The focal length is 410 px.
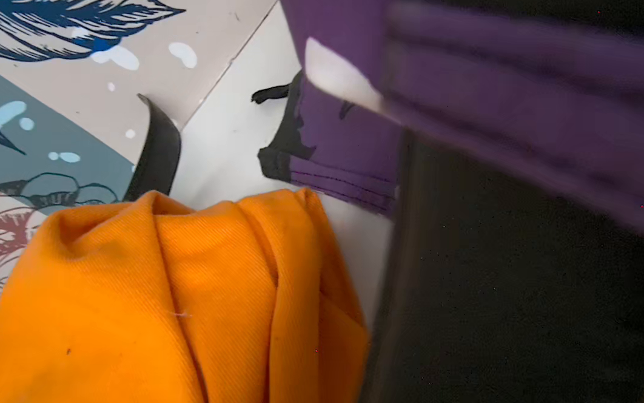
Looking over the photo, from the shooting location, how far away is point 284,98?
33.1 cm

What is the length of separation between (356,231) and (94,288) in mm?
133

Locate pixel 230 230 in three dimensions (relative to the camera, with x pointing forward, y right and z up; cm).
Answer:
(21.0, -4.7, -1.5)

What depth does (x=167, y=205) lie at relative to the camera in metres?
0.24

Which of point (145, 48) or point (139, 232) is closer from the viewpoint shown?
point (139, 232)

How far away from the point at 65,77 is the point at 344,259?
0.32 metres

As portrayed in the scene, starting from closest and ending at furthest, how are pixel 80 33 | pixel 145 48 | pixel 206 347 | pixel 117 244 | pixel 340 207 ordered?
pixel 206 347 → pixel 117 244 → pixel 340 207 → pixel 80 33 → pixel 145 48

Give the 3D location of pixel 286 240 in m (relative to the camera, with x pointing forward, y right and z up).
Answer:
(0.191, -0.017, -0.018)

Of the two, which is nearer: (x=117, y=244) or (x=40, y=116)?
(x=117, y=244)

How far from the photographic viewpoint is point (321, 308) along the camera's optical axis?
0.18m

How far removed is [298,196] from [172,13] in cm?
27.2

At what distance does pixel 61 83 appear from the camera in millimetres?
379

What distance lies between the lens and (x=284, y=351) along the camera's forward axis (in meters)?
0.16

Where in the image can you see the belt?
[497,341]

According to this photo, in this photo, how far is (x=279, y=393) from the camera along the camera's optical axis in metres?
0.15

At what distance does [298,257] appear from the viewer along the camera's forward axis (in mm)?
183

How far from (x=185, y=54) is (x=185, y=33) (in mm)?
18

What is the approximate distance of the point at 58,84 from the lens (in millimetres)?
378
